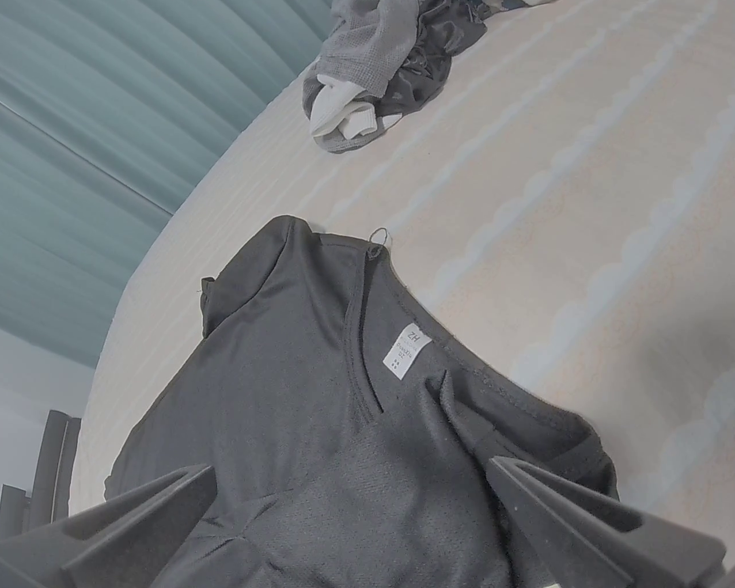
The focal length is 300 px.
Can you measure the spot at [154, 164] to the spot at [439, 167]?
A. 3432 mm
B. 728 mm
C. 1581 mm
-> C
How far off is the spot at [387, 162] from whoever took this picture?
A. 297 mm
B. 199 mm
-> A
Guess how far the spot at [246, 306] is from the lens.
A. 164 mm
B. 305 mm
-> B
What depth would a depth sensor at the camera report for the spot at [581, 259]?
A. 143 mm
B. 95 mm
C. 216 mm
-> A
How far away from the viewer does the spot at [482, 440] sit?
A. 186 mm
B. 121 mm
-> B
